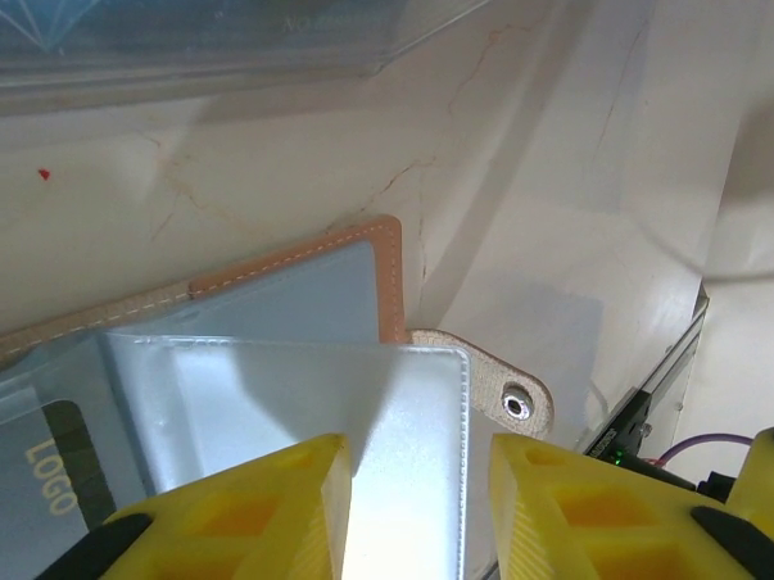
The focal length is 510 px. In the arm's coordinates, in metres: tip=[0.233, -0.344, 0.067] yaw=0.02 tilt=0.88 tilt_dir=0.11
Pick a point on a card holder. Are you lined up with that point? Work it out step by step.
Card holder: pixel (302, 300)
Going straight down, the gripper lands at: (419, 459)
Error right in the picture ≈ 0.009 m (measured in the arm's xy plane; from this camera angle, the point appears left of the landing spot)
Error up in the picture ≈ 0.017 m
Picture right, in the arm's axes = (cos(yaw), sin(yaw)) = (cos(0.02), sin(0.02)) = (1.000, 0.020)
Picture up, in the arm's axes = (-sin(yaw), cos(yaw)) = (-0.020, 1.000)
Move = error right * picture right + error up * picture up = 0.009 * (1.000, 0.020) + 0.017 * (-0.020, 1.000) = (0.009, 0.017) m
Goal = tip + move = (0.233, -0.344) + (0.009, 0.017) = (0.242, -0.327) m
Distance to move = sqrt(0.009^2 + 0.017^2) = 0.019 m
Lined up (within 0.02 m)? 0.019 < 0.02, so yes
